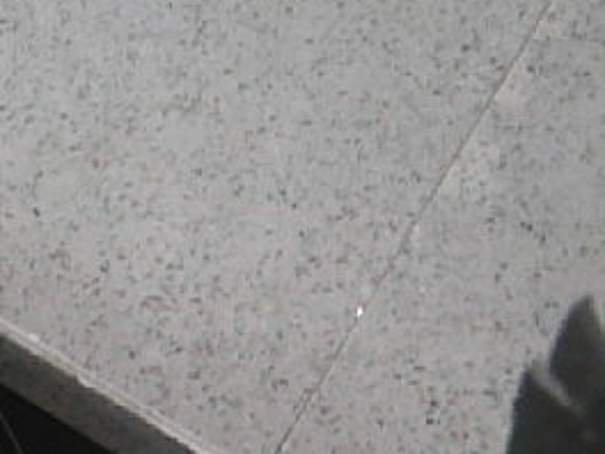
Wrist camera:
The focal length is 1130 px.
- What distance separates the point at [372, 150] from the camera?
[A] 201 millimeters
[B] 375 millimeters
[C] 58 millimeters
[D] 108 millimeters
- [B]
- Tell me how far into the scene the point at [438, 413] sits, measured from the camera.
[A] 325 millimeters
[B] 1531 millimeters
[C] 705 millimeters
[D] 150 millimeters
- [A]
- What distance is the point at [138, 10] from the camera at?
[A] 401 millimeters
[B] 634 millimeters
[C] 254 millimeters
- [A]
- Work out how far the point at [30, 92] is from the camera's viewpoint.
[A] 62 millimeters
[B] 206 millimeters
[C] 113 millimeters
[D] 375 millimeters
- [D]
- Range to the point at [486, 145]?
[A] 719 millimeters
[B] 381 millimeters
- [B]
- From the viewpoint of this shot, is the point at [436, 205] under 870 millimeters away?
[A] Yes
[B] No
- [A]
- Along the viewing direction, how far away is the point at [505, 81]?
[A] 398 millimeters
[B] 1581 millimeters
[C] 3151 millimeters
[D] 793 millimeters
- [A]
